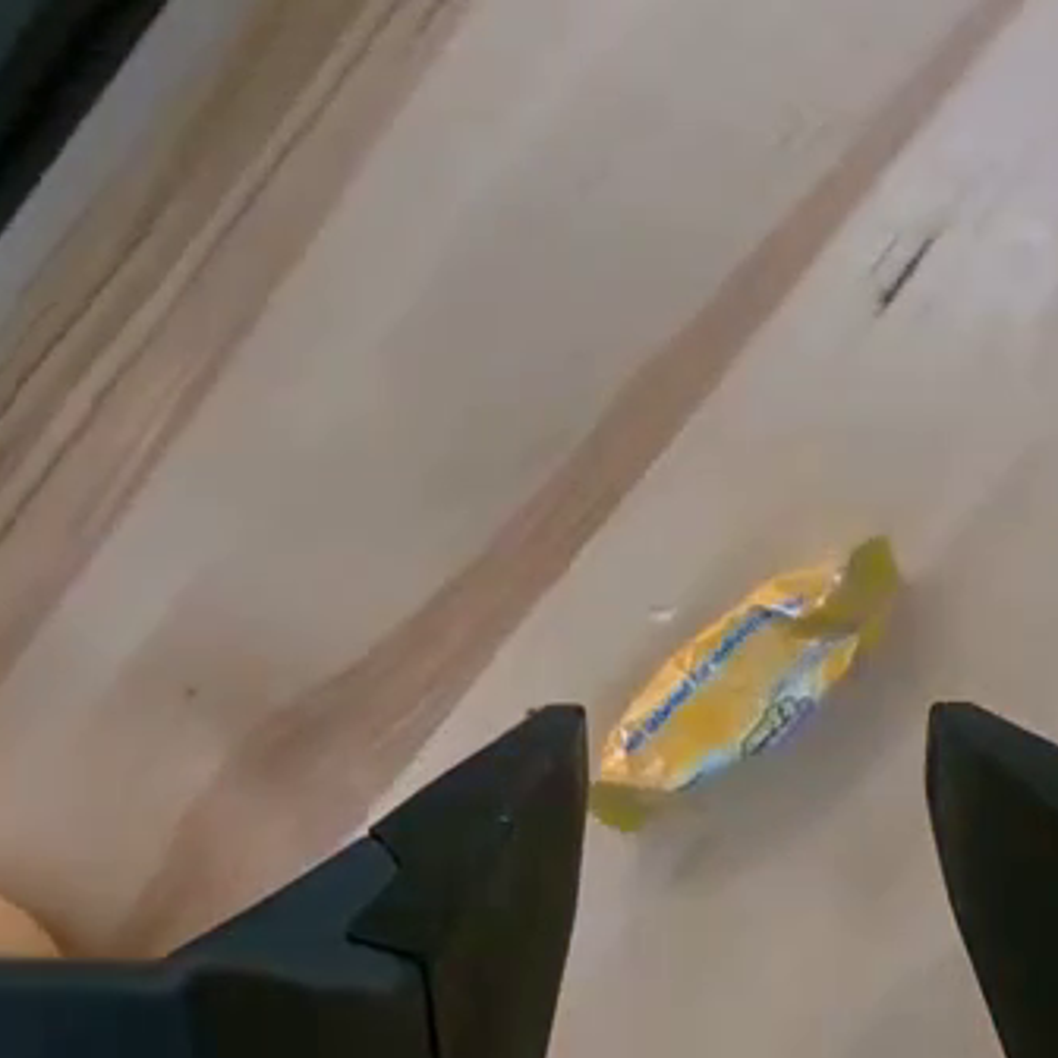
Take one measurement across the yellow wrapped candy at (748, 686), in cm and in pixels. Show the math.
Actual span ~ 2.0 cm
Opposite edges: (702, 626), (784, 734)
Apparent span = sqrt((784 - 702)**2 + (734 - 626)**2) = 136 px
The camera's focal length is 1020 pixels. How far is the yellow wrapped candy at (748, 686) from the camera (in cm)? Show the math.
Distance = focal length * actual span / apparent span = 1020 * 2.0 / 136 = 15.0 cm
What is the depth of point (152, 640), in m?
0.157
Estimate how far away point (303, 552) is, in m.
0.156
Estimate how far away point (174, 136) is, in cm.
14.7
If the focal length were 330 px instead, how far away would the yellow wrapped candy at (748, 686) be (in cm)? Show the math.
Distance = focal length * actual span / apparent span = 330 * 2.0 / 136 = 4.9 cm
